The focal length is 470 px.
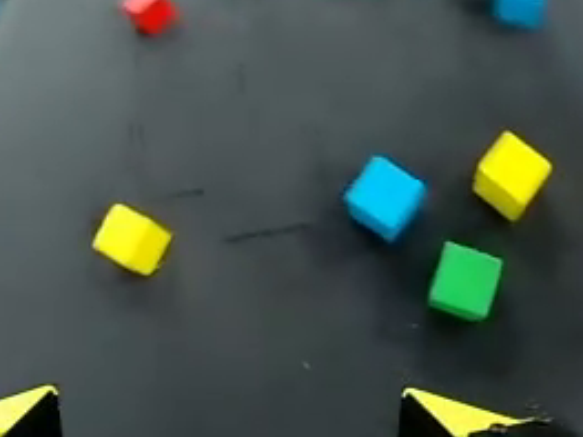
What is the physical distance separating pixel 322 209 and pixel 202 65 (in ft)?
0.506

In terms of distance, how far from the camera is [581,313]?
221 millimetres

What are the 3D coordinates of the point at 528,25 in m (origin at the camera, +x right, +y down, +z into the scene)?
(0.175, -0.137, 0.285)

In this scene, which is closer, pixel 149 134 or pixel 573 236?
pixel 573 236

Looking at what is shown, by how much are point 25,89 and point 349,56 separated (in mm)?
312

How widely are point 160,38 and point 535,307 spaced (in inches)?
13.51

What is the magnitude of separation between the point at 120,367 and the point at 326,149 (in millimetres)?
191

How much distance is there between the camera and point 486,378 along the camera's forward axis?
0.735 ft

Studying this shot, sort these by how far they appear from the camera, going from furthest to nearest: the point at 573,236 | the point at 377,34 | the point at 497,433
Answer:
the point at 377,34
the point at 573,236
the point at 497,433

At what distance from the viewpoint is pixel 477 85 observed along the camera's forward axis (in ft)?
0.923

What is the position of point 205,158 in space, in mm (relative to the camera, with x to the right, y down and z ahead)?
(-58, -41, 311)

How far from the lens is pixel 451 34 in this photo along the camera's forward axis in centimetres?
29.9

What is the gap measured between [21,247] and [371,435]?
0.957 ft

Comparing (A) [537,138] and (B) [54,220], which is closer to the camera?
(A) [537,138]

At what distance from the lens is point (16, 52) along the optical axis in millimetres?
424

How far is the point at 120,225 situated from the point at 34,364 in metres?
0.130

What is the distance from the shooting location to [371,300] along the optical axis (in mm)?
253

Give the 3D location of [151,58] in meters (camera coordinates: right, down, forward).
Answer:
(-0.113, -0.134, 0.359)

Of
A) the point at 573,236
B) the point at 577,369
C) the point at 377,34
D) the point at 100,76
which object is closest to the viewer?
the point at 577,369

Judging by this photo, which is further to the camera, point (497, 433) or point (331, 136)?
point (331, 136)

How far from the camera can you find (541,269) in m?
0.235

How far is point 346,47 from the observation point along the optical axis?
0.315 metres

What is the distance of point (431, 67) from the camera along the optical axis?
29.4 cm
